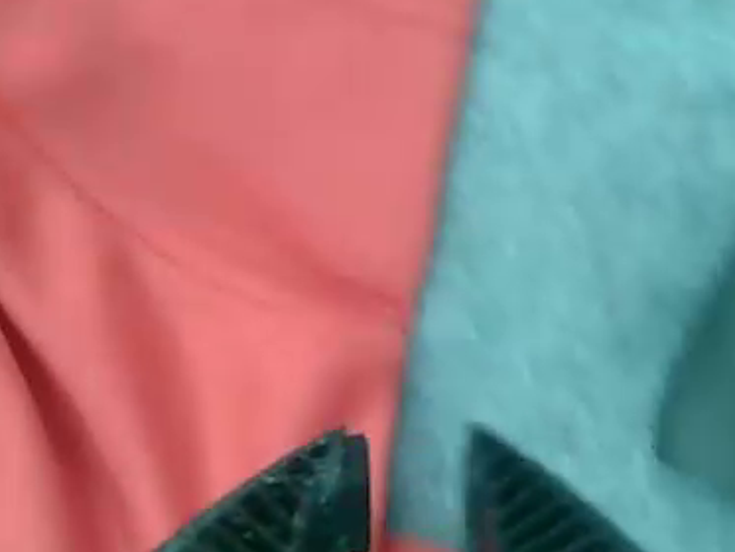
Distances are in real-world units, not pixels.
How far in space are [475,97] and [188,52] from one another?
6.6cm

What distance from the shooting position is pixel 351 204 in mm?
215

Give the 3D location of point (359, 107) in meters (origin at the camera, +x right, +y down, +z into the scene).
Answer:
(-0.002, -0.039, 0.211)

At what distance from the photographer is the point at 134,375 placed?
222 mm

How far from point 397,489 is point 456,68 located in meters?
0.106

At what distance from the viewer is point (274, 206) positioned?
0.705 ft

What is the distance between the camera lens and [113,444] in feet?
0.739

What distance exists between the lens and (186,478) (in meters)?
0.227

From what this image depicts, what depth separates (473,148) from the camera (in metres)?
0.214

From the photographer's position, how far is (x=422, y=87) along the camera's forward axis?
211mm

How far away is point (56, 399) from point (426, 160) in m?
0.107

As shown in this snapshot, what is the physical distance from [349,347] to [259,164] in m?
0.049

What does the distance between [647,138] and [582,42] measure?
0.091 ft

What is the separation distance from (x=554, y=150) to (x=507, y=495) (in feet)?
0.391

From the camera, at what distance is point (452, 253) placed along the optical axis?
0.218 metres

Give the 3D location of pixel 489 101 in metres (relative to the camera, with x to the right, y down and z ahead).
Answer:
(0.029, -0.041, 0.212)

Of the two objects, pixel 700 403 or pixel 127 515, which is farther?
pixel 127 515

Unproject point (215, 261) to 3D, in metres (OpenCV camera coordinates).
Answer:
(-0.036, -0.003, 0.217)

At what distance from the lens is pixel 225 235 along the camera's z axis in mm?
216
